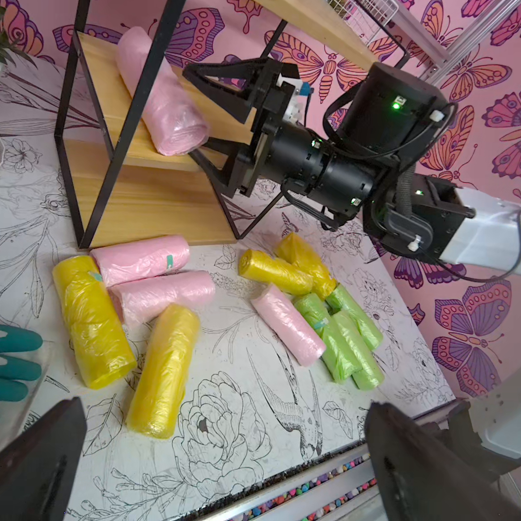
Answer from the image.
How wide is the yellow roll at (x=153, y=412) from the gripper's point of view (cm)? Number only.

5

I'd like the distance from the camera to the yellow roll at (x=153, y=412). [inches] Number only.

12

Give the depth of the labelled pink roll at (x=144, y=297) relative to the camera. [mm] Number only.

373

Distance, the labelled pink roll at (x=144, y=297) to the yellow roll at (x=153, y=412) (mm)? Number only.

122

